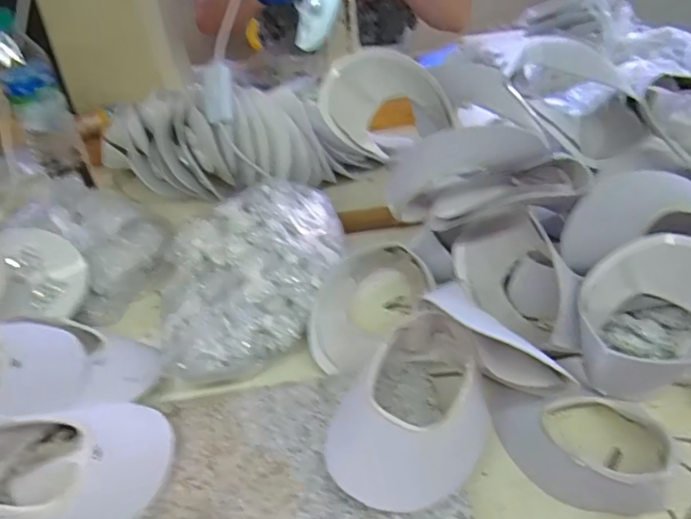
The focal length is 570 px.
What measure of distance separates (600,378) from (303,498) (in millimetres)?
245

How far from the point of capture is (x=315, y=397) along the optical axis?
1.524ft

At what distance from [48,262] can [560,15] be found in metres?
0.695

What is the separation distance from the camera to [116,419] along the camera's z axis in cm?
43.8

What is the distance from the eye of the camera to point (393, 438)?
15.86 inches

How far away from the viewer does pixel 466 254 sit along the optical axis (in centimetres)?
54.9

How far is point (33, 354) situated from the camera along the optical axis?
0.480 metres

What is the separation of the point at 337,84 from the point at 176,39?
0.353 m

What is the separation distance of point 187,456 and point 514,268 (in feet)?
1.077

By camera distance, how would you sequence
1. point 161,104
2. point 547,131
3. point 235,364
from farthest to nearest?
point 161,104
point 547,131
point 235,364

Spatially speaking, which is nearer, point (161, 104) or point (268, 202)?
point (268, 202)

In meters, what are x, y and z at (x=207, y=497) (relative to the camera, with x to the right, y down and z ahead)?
(-0.099, 0.170, 0.407)

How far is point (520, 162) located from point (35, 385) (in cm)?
47.1

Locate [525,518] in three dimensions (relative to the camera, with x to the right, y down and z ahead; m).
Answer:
(0.127, 0.183, 0.402)

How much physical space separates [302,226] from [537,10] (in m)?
0.508

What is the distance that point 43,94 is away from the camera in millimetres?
708

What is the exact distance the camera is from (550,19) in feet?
2.538

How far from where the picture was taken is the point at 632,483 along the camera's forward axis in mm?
363

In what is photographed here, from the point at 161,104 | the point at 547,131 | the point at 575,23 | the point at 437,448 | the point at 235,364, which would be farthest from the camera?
the point at 575,23

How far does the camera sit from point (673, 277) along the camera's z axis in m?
0.471

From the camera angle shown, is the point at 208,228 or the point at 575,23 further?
the point at 575,23

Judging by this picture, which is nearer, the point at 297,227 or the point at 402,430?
the point at 402,430

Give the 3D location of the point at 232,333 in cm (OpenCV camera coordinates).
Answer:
(-9.9, 6.5, 49.8)
